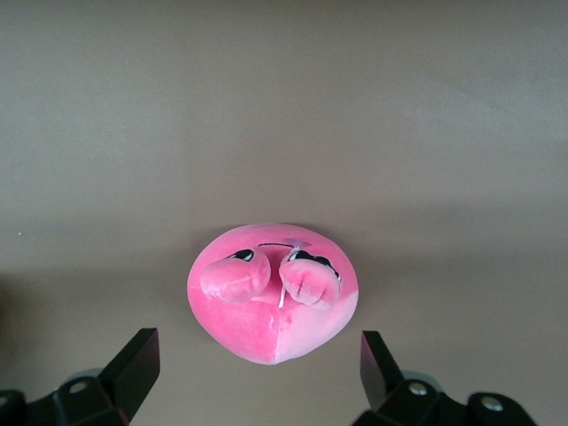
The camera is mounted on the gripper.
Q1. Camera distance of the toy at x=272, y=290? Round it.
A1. 0.30 metres

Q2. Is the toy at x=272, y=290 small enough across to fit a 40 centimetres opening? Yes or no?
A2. yes

